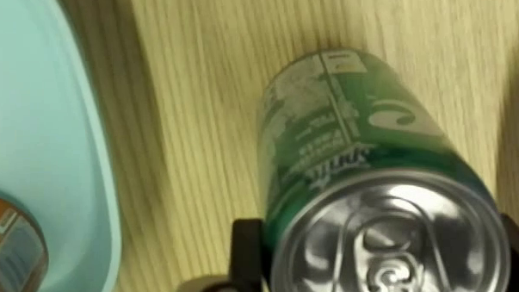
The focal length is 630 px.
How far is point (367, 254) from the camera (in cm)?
14.4
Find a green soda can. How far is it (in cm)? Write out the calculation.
Location: (354, 131)
Edge pixels: (262, 220), (491, 193)
Apparent size = √((491 - 262)² + (220 - 193)²) = 231 px
Physical size ≈ 5.2 cm
Distance from the camera = focal length × physical size / apparent size = 630 × 5.2 / 231 = 14.2 cm
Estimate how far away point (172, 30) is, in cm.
24.0
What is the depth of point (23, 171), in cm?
25.7
